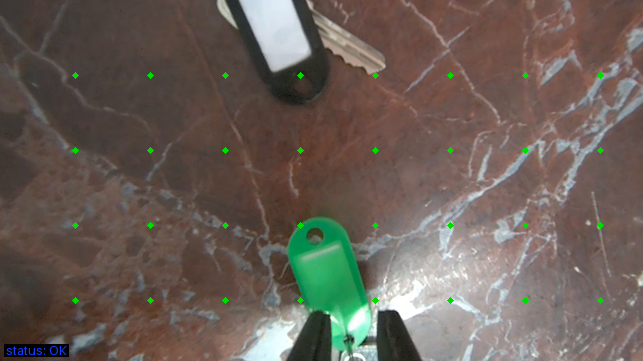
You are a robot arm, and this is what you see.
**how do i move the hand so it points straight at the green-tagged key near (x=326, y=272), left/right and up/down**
left by 1.0 cm; up by 0.8 cm

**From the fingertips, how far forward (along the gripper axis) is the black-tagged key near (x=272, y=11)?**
3.4 cm

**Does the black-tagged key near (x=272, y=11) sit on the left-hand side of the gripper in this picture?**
yes

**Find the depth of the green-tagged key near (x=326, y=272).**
10.4 cm

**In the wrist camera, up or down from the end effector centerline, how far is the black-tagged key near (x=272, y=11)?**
up by 8.6 cm

